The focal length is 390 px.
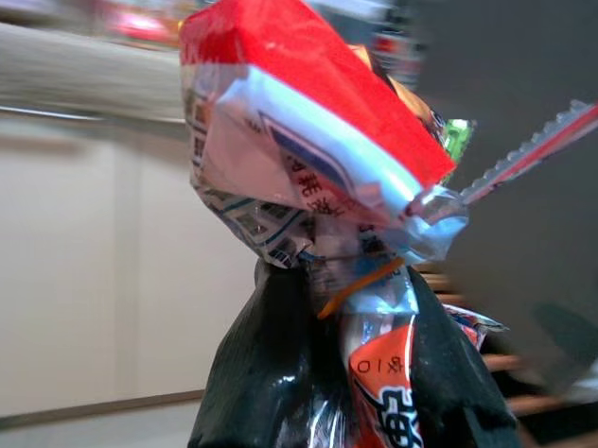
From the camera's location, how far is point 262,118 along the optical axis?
0.067 metres

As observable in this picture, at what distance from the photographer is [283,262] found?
7.3cm

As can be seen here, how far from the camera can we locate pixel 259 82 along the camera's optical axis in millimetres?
66

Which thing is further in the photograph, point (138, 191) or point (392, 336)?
point (138, 191)

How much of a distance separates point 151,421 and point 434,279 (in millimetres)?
724

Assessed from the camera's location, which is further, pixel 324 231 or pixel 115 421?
pixel 115 421

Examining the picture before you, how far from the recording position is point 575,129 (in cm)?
6.1

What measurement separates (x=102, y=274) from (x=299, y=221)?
0.655 metres

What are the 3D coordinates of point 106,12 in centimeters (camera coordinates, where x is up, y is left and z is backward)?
(25.7, 23.4, -46.8)

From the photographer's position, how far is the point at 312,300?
68 millimetres

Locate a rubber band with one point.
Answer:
[360, 280]

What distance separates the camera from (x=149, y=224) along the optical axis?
2.001ft

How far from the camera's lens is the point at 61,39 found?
0.432 m

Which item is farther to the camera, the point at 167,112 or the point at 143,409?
the point at 143,409

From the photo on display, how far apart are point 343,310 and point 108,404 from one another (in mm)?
997

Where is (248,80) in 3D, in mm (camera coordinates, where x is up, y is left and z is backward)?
(24, 9, -66)

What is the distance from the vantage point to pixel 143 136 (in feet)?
1.753

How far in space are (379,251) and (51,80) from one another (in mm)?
518
